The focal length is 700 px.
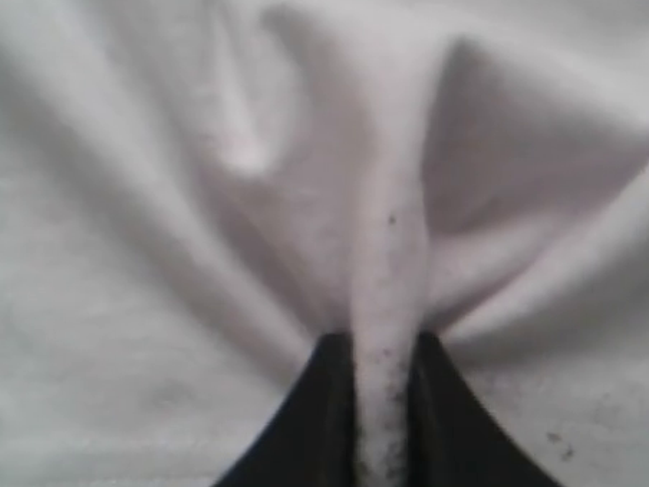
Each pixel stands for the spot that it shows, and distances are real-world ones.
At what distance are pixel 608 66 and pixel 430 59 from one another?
0.031 meters

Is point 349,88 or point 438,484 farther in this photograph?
point 349,88

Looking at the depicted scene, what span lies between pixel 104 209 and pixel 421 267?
55mm

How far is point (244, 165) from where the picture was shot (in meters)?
0.120

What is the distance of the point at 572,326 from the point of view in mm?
121

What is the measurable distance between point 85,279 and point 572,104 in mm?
88

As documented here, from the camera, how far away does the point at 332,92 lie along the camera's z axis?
0.116 metres

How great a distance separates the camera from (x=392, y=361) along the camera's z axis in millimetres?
105

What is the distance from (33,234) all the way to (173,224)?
2.5 cm

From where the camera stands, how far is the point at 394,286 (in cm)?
11.6

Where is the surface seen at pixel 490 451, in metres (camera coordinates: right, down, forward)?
(0.019, 0.024, 0.081)

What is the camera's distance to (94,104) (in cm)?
12.0

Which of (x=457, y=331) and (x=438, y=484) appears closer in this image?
(x=438, y=484)

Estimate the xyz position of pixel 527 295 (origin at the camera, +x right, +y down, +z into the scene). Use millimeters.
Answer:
(34, 9, 118)

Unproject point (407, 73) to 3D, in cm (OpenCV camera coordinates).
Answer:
(1.3, -2.8, 11.3)

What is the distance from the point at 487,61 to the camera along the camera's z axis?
113 millimetres

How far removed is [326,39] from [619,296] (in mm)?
66

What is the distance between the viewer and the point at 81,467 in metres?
0.128

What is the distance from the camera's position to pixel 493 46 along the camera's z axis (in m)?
0.113

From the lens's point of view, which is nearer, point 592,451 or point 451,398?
point 451,398

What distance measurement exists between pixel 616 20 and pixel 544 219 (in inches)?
1.42
